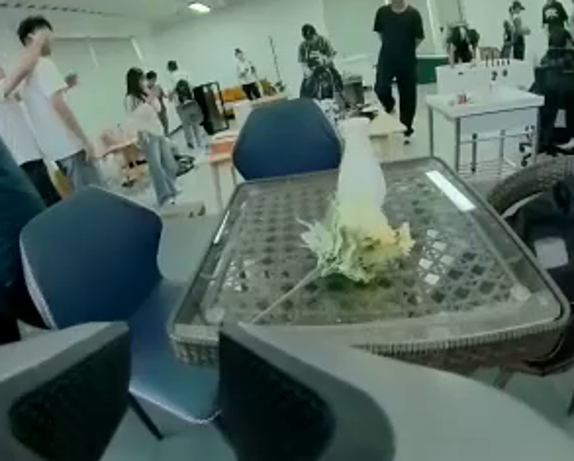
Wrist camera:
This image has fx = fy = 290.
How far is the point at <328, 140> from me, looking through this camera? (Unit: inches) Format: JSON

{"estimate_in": 46.7}

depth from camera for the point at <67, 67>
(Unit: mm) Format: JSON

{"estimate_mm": 3091}

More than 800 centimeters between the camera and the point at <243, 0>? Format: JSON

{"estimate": false}

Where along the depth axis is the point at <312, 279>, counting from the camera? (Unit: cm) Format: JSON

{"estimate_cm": 57.1}

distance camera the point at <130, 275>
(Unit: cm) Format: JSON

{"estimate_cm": 80.6}

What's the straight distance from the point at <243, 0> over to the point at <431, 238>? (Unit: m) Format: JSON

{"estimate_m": 6.336}

